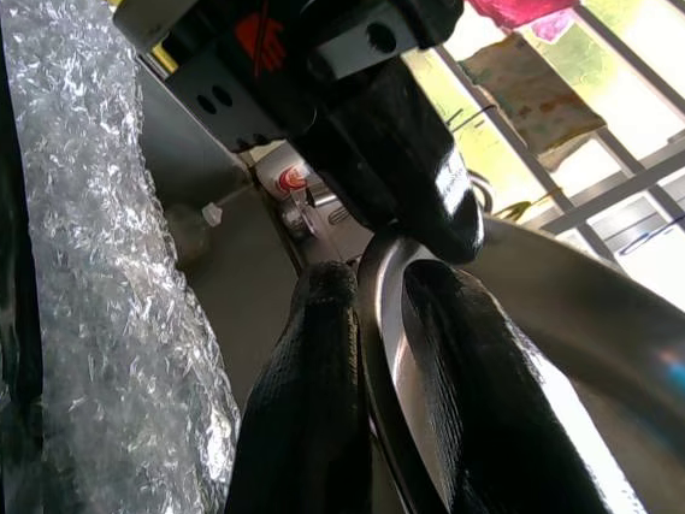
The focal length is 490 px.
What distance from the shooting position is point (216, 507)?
13.4 cm

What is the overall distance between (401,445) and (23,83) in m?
0.173

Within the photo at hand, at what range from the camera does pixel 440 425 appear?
74mm

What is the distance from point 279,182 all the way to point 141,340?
22.66 inches

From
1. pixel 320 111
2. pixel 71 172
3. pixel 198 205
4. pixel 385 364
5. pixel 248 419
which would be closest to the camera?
pixel 248 419

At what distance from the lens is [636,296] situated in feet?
0.700

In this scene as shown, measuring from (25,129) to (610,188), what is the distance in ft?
2.301

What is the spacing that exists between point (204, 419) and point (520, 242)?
0.136 meters

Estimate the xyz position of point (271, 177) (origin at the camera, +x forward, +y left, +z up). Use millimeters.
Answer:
(693, 104, 116)

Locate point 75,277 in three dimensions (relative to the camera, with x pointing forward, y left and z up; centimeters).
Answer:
(13.2, 7.5, -0.6)

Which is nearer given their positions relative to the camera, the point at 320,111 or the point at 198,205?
the point at 320,111

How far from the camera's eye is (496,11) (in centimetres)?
77.7

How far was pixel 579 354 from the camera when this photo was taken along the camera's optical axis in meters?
0.208

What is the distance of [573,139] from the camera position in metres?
0.691

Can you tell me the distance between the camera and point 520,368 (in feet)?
0.218

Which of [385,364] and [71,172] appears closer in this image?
[385,364]

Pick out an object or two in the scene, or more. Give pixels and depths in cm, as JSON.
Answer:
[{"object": "bowl", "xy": [570, 309], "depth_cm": 21.0}]

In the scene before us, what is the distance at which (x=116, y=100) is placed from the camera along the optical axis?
0.662 ft
